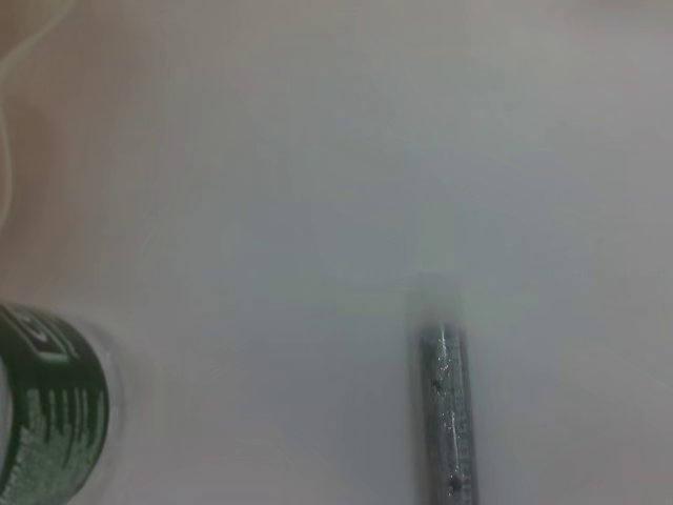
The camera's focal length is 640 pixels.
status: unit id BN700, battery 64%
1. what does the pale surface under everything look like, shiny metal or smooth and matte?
smooth and matte
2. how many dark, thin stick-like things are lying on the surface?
just one
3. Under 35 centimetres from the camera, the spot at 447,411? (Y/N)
Y
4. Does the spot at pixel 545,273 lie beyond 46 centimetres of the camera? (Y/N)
N
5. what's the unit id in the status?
the unit id is BN700.
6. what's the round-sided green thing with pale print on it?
a can or small tub
